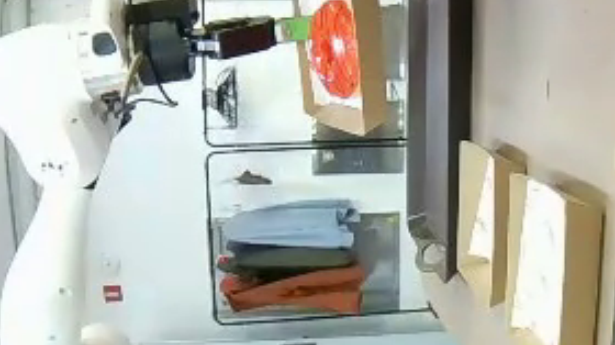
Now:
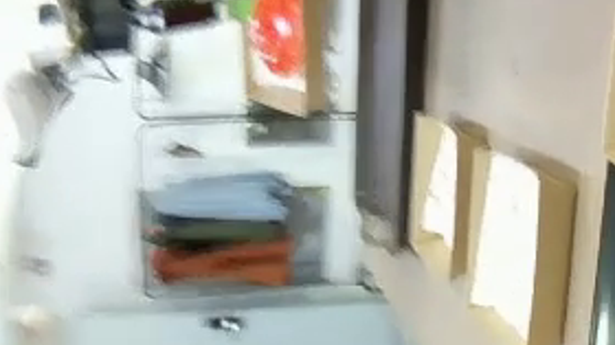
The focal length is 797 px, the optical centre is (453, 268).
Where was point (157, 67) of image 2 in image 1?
[223, 94]
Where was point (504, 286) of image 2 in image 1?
[538, 309]
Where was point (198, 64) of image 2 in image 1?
[266, 92]
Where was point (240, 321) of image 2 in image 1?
out of view
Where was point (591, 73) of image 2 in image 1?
[614, 94]
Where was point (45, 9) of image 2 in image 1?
[99, 37]
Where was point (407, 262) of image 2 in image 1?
[458, 288]
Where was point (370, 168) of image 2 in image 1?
[421, 193]
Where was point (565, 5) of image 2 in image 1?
[589, 28]
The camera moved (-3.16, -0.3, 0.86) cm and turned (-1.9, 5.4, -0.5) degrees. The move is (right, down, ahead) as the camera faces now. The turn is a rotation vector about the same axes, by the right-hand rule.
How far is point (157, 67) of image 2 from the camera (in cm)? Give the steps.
Match in image 1: (223, 94)
Lens distortion: too large to triangulate
Estimated depth ≈ 401.8 cm
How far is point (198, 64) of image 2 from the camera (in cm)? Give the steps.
Match in image 1: (266, 92)
Lens distortion: too large to triangulate
Estimated depth ≈ 408.2 cm
